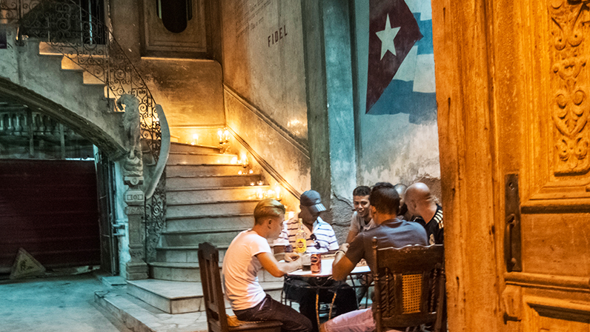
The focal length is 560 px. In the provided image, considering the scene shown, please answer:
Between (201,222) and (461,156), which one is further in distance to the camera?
(201,222)

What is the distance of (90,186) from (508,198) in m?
12.7

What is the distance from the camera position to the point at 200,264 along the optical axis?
4243 millimetres

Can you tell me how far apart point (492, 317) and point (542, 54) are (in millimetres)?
937

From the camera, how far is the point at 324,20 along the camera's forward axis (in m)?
7.35

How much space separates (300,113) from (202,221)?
2186 mm

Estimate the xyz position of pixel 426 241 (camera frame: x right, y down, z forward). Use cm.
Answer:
(90, 52, 393)

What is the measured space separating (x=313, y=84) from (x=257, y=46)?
8.67ft

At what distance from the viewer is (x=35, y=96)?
830 centimetres

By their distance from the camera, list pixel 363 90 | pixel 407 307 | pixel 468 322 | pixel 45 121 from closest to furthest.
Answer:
1. pixel 468 322
2. pixel 407 307
3. pixel 363 90
4. pixel 45 121

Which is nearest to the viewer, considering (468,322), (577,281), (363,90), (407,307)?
(577,281)

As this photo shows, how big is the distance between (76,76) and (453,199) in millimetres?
7513

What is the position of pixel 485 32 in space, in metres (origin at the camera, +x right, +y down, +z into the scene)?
(0.69, -0.48, 2.11)

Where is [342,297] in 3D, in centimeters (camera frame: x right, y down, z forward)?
(41, 113, 485)

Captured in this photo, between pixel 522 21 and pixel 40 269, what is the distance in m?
12.4

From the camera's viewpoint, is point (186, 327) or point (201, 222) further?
point (201, 222)

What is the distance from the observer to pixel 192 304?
6181 mm

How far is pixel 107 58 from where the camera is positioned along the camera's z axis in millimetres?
9210

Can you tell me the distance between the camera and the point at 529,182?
1.97 metres

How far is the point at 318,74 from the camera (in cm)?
755

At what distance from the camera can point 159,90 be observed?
11698 millimetres

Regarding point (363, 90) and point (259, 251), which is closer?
point (259, 251)

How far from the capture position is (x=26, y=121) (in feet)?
50.8
